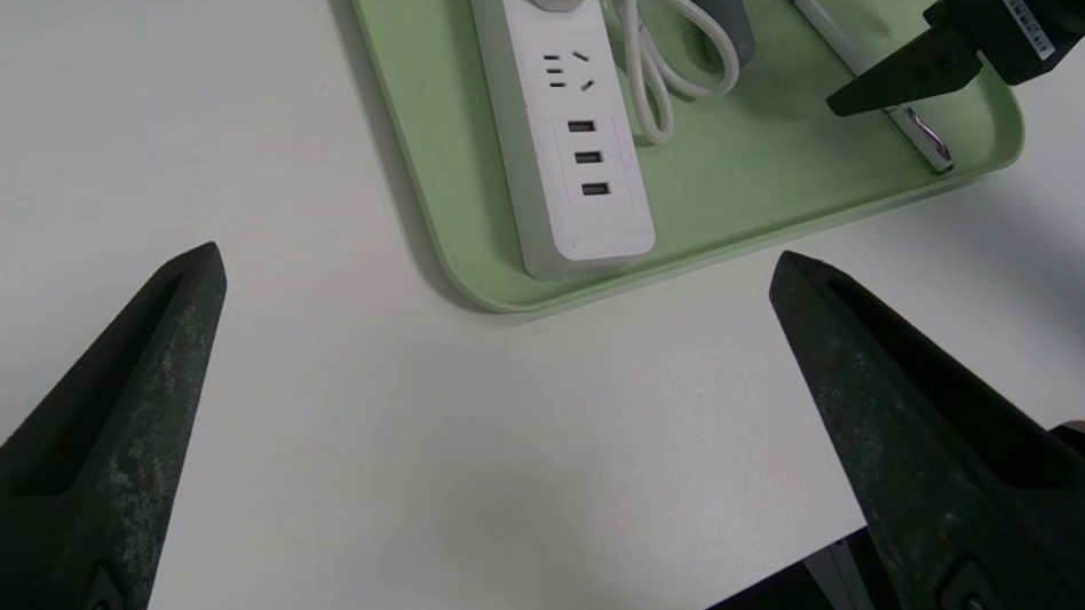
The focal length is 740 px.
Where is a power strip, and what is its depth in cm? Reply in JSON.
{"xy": [579, 198], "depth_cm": 30.0}
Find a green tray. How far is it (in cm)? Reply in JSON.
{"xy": [773, 169], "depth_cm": 37.5}
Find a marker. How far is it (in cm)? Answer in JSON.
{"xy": [844, 44], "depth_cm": 40.6}
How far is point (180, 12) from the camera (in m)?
0.301
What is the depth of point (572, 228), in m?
0.295
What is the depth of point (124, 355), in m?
0.094
